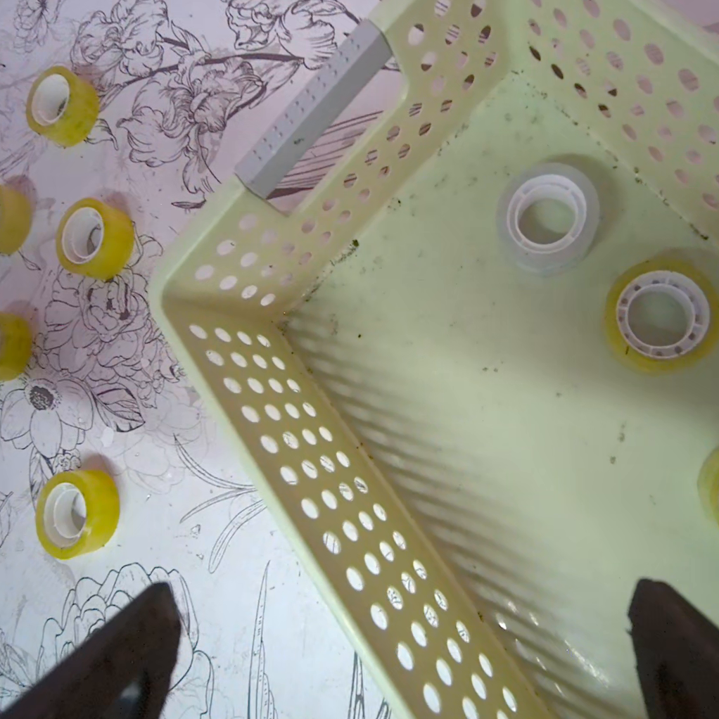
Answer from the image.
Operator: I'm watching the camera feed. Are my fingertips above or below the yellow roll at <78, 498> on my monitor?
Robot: In the picture, the fingertips are below the yellow roll at <78, 498>.
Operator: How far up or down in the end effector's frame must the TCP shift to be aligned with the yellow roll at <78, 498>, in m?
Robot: The TCP, moving up or down in the end effector's frame to center on the yellow roll at <78, 498>, needs to go 0.135 m down.
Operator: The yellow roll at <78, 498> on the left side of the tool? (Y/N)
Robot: Y.
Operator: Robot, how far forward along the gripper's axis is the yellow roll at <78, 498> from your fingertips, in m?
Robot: Along the gripper's pointing direction, the yellow roll at <78, 498> lies ahead of the fingertips by 0.171 m.
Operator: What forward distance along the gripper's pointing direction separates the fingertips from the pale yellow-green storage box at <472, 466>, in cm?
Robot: The approach depth from the fingertips to the pale yellow-green storage box at <472, 466> is about 12.4 cm.
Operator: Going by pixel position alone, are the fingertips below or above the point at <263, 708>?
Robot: In the image, the fingertips are above the point at <263, 708>.
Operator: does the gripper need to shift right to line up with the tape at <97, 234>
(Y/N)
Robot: N.
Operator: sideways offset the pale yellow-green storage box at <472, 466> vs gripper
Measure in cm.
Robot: The side-to-side move that centers the gripper on the pale yellow-green storage box at <472, 466> is 3.1 cm to the right.
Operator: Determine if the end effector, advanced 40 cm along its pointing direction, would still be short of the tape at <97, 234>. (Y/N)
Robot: N.
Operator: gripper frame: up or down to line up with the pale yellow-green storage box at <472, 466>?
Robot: For pointing at the pale yellow-green storage box at <472, 466>, the required vertical shift in the end effector's frame is down.
